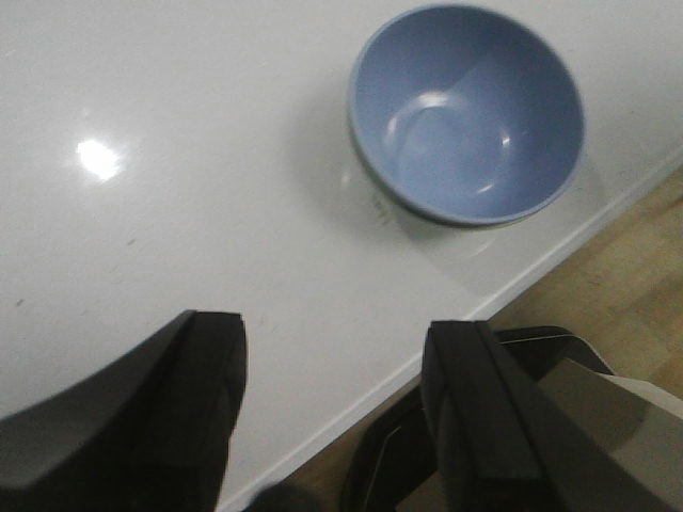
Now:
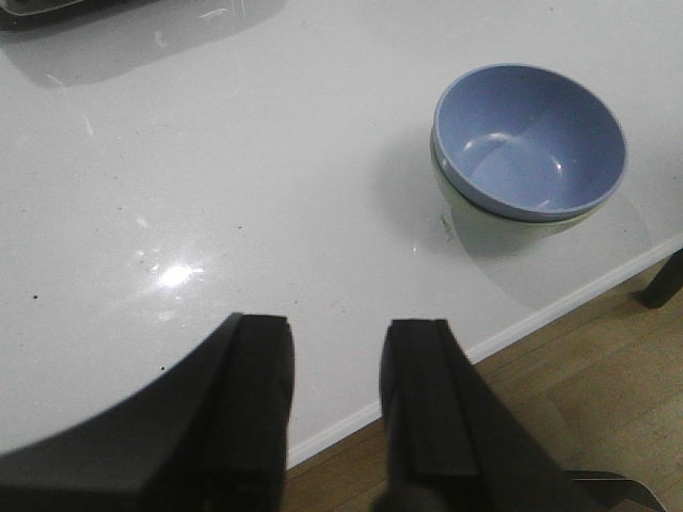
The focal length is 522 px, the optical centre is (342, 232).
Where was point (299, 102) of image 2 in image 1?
[184, 52]
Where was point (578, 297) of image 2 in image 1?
[529, 278]
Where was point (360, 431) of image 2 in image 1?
[307, 466]
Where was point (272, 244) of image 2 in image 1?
[179, 258]
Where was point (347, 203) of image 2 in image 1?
[263, 191]
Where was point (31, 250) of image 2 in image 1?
out of view
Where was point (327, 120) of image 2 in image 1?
[223, 74]
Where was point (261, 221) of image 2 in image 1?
[161, 228]
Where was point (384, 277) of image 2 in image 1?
[316, 284]
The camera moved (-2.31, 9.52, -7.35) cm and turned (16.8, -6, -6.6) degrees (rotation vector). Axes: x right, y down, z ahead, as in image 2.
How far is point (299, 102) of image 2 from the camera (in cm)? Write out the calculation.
Match in image 1: (184, 52)
Lens distortion: small
Corrected for the turn = (184, 52) rotated by (-16.8, 6, 6.6) degrees = (261, 201)
Shift in y = 201 - 102 = 99 px
Pixels from centre = 201 - 232 = -31 px
Depth = (focal length · move down - pixels from centre · move ahead) / shift = (522 · 9.52 - (-31) · (-7.35)) / 99 = (4969.44 - 227.85) / 99 = 4741.59 / 99 = 47.9 cm
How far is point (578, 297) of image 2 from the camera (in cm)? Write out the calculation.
Match in image 1: (529, 278)
Lens distortion: small
Corrected for the turn = (529, 278) rotated by (-16.8, 6, 6.6) degrees = (595, 476)
Shift in y = 476 - 297 = 179 px
Pixels from centre = 476 - 232 = 244 px
Depth = (focal length · move down - pixels from centre · move ahead) / shift = (522 · 9.52 - 244 · (-7.35)) / 179 = (4969.44 - (-1793.4)) / 179 = 6762.84 / 179 = 37.8 cm
